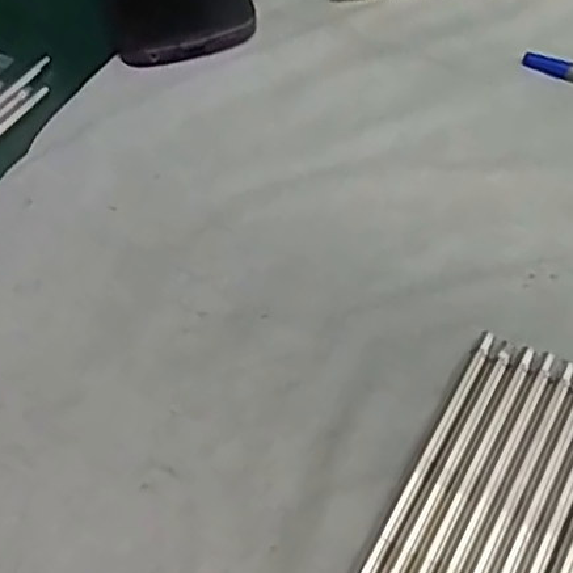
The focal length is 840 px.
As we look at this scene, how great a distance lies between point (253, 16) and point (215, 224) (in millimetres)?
150

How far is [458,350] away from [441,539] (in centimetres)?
7.9

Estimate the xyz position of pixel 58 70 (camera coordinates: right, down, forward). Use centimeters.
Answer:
(-12.8, -12.2, 46.1)

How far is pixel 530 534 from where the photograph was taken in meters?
0.295

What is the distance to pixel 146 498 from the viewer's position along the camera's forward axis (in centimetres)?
31.1

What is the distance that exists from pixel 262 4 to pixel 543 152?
0.601 ft

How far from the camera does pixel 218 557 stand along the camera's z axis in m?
0.296

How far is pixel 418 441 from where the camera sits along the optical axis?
0.318m

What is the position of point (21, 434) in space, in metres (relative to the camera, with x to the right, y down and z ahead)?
(-0.105, 0.059, 0.327)

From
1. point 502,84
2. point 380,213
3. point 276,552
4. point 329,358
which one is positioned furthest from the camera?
point 502,84

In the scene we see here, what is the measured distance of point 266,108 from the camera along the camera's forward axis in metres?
0.430

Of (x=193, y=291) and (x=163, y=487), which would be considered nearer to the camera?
(x=163, y=487)

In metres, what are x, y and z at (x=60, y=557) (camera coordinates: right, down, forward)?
(-0.080, 0.097, 0.296)

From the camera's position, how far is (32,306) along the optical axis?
0.362 m

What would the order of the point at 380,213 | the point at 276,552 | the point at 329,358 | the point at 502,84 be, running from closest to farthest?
1. the point at 276,552
2. the point at 329,358
3. the point at 380,213
4. the point at 502,84

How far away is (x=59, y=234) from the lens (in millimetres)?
385

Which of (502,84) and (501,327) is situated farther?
(502,84)

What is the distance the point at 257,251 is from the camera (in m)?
0.379

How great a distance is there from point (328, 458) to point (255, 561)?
0.155 ft

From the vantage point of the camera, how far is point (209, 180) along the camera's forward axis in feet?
1.329

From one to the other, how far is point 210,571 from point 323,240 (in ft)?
0.506

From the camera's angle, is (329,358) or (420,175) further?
(420,175)

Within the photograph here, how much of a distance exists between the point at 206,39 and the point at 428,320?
21.2 cm
